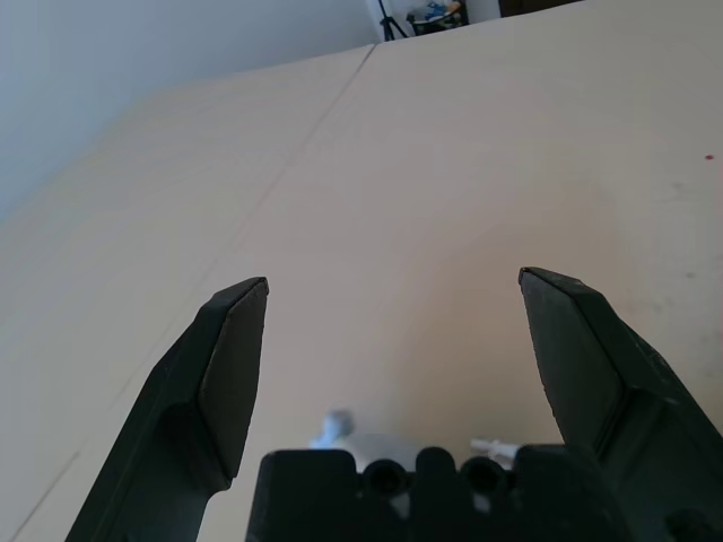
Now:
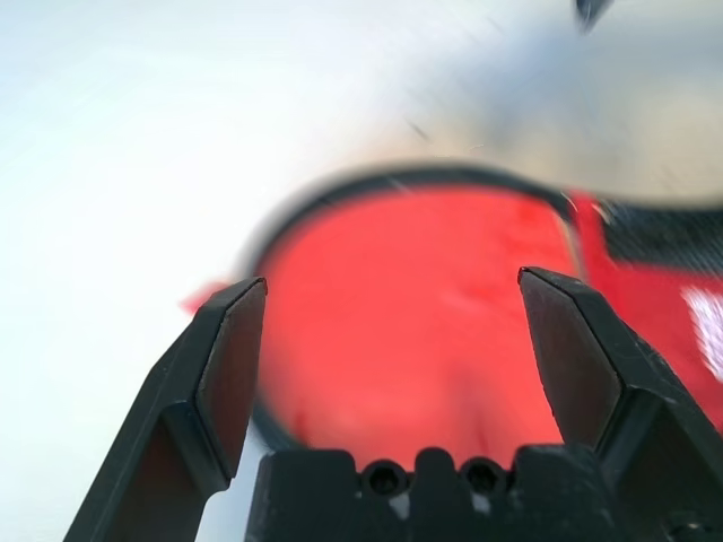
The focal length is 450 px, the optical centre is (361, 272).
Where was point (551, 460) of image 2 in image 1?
on the gripper
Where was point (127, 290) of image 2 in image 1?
out of view
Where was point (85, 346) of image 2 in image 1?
out of view
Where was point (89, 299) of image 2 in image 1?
out of view
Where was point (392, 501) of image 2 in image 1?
on the gripper
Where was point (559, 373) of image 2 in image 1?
on the gripper
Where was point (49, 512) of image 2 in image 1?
out of view
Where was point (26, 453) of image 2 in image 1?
out of view
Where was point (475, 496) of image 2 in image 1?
on the gripper
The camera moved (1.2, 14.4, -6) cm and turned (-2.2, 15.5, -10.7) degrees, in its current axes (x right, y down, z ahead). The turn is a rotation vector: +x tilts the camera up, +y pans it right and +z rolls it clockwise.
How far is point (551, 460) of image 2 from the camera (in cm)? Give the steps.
In image 1: it moves with the camera, so can't triangulate
Depth by eye ≈ 6.3 cm
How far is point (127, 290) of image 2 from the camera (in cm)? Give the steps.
In image 1: out of view, so can't triangulate
Depth by eye ≈ 24.2 cm
